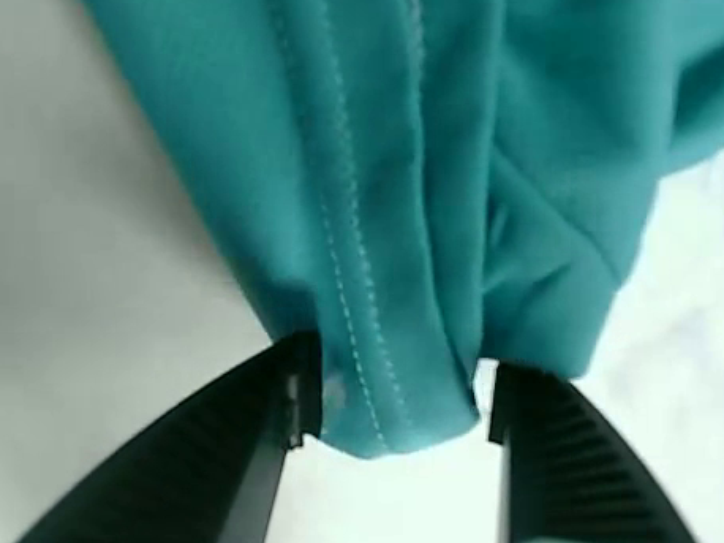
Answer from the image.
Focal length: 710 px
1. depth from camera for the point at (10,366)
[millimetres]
136 mm
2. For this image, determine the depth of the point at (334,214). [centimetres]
11.4 cm
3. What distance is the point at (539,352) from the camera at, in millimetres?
119 mm
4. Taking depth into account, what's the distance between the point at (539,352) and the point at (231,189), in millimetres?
57 mm
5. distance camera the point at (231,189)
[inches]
4.4 in
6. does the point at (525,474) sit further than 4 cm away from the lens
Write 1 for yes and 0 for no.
1
